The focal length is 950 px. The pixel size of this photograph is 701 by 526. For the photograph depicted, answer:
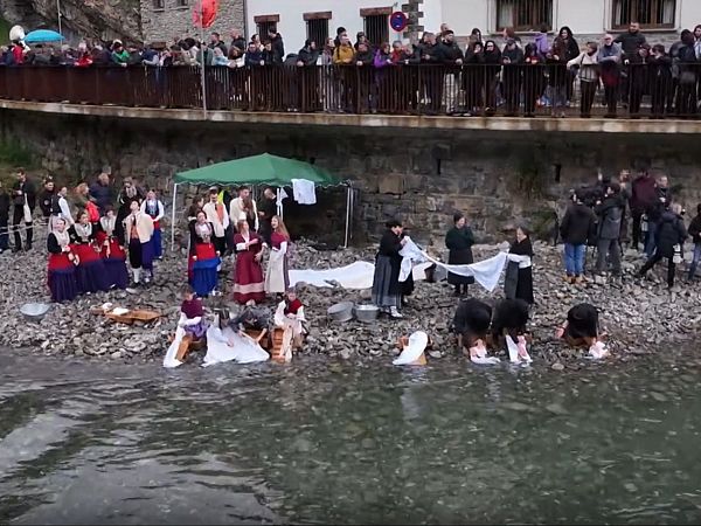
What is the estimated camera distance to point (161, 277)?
17.8 m

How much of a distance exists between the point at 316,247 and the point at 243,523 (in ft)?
36.9

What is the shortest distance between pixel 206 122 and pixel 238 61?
5.90 ft

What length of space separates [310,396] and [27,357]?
4927 mm

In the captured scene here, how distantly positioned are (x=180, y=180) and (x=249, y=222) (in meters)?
2.16

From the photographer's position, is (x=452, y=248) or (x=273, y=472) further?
(x=452, y=248)

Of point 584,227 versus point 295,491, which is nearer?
point 295,491

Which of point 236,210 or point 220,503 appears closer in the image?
point 220,503

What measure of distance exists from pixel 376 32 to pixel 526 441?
1461 cm

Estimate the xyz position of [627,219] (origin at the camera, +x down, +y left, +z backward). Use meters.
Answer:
(-0.82, -5.20, -17.71)

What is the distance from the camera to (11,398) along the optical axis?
13151 mm

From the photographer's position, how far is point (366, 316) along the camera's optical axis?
593 inches

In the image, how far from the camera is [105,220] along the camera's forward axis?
17.3 m

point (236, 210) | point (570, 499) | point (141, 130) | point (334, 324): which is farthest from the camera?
point (141, 130)

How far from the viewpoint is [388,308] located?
49.8 ft

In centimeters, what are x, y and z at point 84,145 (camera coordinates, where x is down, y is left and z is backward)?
(-319, 722, -2619)

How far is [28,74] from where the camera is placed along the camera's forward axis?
1027 inches

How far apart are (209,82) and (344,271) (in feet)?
20.8

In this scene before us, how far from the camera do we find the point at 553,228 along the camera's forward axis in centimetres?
1838

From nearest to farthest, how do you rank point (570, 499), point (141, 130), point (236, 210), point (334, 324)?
point (570, 499)
point (334, 324)
point (236, 210)
point (141, 130)

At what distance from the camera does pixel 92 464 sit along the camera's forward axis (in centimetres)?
1096

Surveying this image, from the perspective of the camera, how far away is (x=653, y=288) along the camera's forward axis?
51.9ft

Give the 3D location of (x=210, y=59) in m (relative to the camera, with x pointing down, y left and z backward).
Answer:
(-4.48, 3.06, -21.07)
